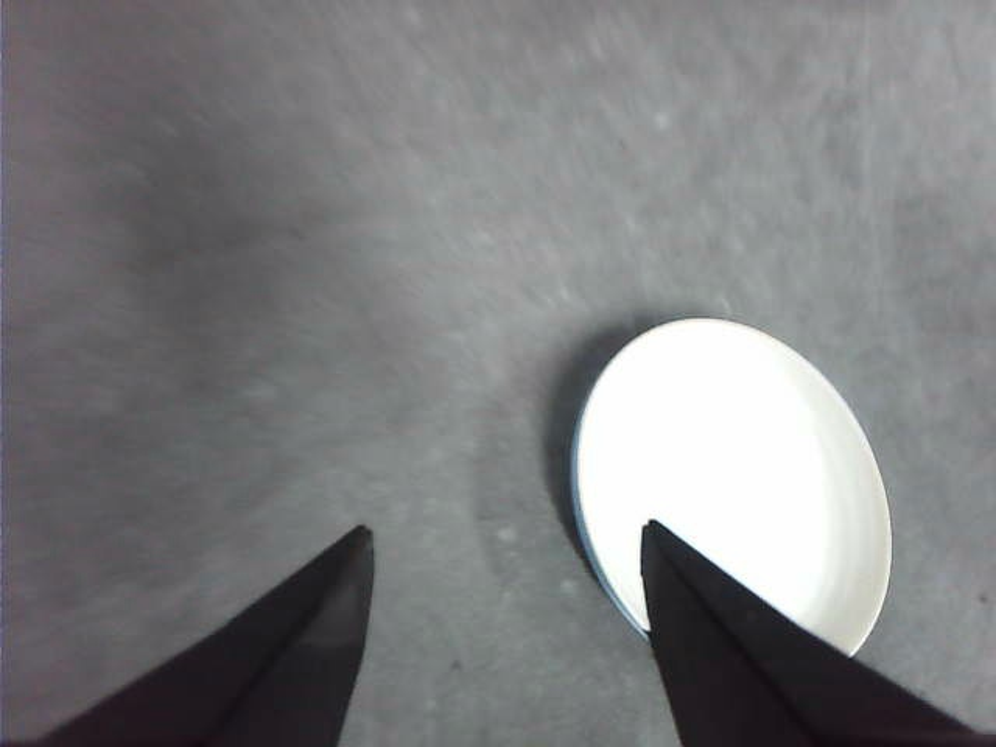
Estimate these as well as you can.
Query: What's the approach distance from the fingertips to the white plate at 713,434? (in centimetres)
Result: 28.5 centimetres.
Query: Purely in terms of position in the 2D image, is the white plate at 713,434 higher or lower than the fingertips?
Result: Higher.
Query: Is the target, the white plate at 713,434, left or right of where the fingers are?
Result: Right.
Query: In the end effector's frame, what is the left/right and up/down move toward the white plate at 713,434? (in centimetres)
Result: 12.3 centimetres right, then 11.4 centimetres down.
